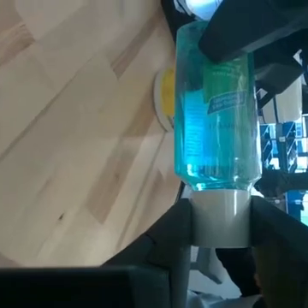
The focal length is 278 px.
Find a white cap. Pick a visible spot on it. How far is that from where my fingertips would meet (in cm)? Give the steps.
Where the fingertips would meet: pixel (221, 205), depth ≈ 11.0 cm
White cap: pixel (221, 216), depth ≈ 9.4 cm
Ahead = object depth - fingertip depth = 9.4 - 11.0 = -1.6 cm
Right of the fingertips ≈ -0.2 cm
Down from the fingertips ≈ 0.1 cm
Total distance = √(ahead² + right² + down²) = √((-1.6)² + (-0.2)² + 0.1²) = 1.6 cm
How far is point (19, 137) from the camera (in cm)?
21.4
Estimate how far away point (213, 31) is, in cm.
10.6
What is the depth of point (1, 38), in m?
0.20
